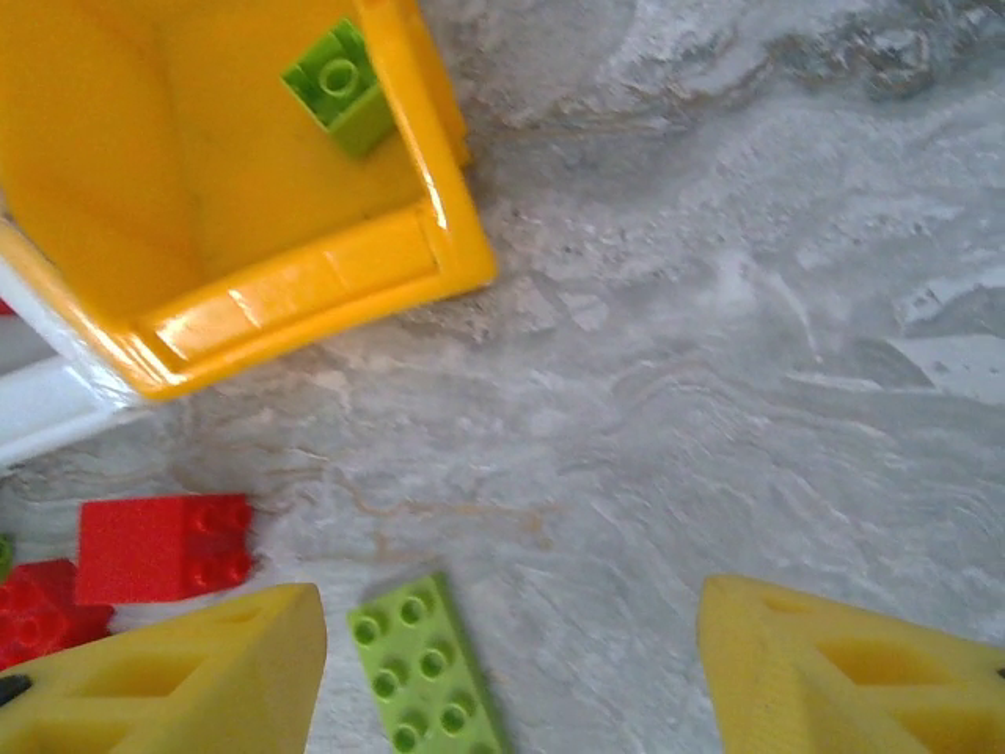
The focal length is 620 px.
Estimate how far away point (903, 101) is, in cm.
18.9
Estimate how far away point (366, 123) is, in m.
0.207
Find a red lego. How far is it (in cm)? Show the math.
Pixel: (159, 549)
Opposite edges: (160, 499), (165, 601)
Span in pixels = √((165 − 160)² + (601 − 499)²) = 102 px
Actual span ≈ 3.0 cm
Depth = focal length × actual span ÷ span in pixels = 620 × 3.0 ÷ 102 = 18.2 cm
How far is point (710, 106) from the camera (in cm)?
20.2
